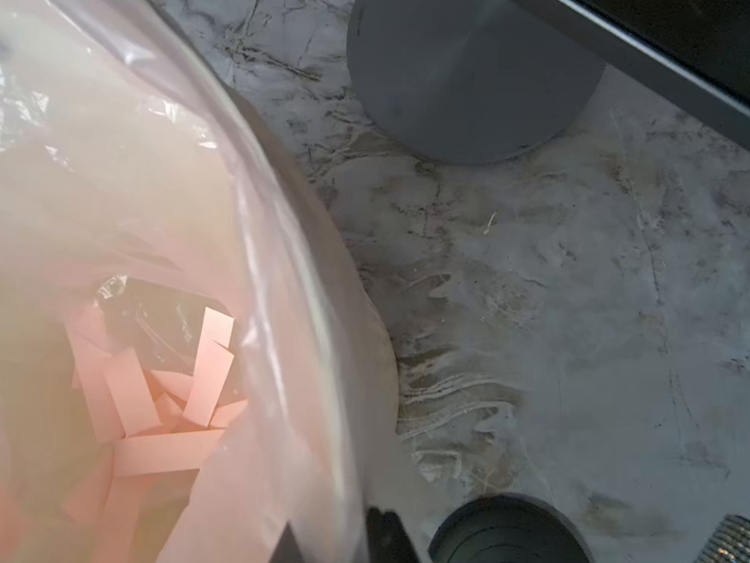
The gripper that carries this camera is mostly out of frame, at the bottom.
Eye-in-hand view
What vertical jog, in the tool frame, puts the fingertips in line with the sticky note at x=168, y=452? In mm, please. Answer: Down: 150 mm
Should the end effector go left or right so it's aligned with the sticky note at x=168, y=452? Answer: Left
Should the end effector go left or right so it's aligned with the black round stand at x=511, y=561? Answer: Right
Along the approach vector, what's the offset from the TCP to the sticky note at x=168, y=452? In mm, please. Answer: About 159 mm
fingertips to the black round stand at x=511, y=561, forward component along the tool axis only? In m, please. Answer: About 0.151 m
